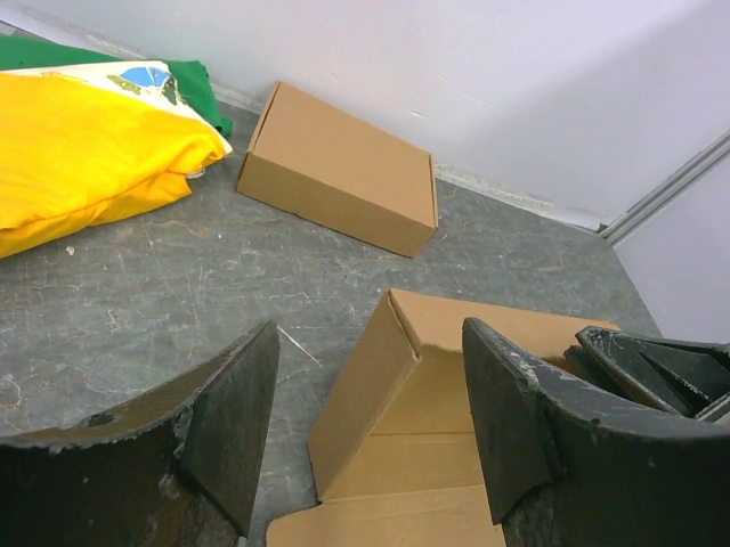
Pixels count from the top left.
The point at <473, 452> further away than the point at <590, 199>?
no
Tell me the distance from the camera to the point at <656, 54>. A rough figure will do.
The depth of the point at <656, 54> is 68 cm.
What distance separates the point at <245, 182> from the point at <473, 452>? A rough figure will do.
The point at <245, 182> and the point at <473, 452> are 41 cm apart.
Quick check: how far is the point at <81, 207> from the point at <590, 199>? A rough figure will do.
Measured point to point, the point at <81, 207> and the point at <590, 199> are 91 cm apart.
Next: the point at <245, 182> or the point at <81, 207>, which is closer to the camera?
From the camera's viewpoint, the closer of the point at <245, 182> and the point at <81, 207> is the point at <81, 207>.
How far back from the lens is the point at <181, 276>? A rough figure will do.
Along the camera's viewing axis, the point at <181, 276> is 45 cm out.
